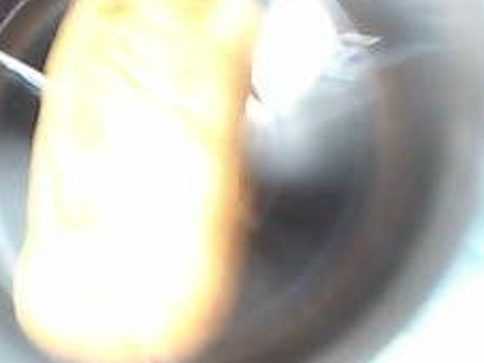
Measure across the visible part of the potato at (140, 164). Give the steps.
Real size ≈ 4.8 cm
Edge pixels: (33, 149), (246, 179)
Size in pixels = √((246 − 33)² + (179 − 149)²) = 215 px
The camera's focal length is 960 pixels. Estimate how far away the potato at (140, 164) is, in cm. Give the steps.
Distance from the camera = focal length × real size ÷ size in pixels = 960 × 4.8 ÷ 215 = 21.4 cm
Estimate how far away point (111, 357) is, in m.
0.212
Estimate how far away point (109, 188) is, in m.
0.204
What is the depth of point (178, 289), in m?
0.206
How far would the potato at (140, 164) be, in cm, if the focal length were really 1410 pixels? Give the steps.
Distance from the camera = focal length × real size ÷ size in pixels = 1410 × 4.8 ÷ 215 = 31.5 cm
